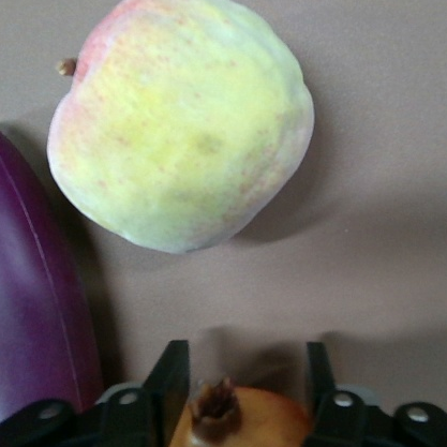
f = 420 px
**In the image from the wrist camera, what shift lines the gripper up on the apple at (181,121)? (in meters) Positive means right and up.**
-0.01, 0.09

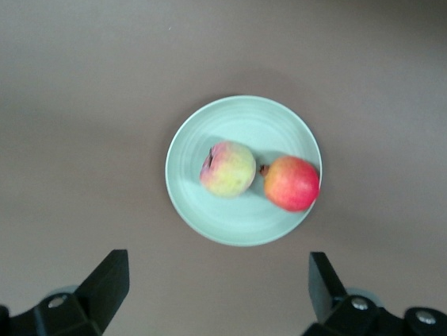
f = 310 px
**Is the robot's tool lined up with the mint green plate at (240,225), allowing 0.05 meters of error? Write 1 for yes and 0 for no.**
0

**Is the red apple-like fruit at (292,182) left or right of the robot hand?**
right

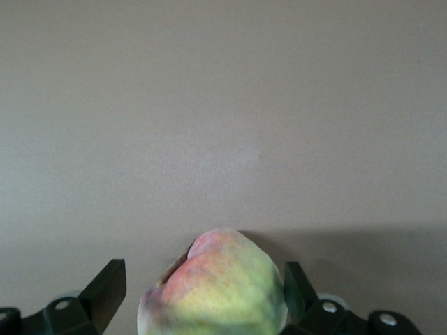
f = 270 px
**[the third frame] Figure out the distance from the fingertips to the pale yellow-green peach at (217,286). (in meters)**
0.05

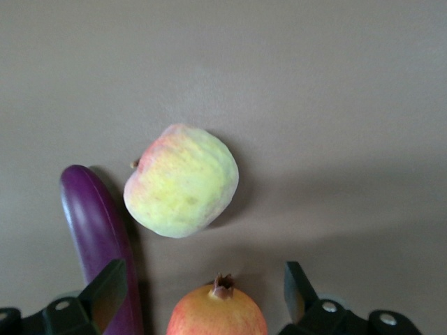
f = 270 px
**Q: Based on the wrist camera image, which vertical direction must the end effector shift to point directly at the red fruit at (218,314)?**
down

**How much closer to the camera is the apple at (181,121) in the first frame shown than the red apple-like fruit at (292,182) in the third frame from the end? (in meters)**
0.31

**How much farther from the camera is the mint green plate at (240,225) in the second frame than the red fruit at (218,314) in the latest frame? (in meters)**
0.30

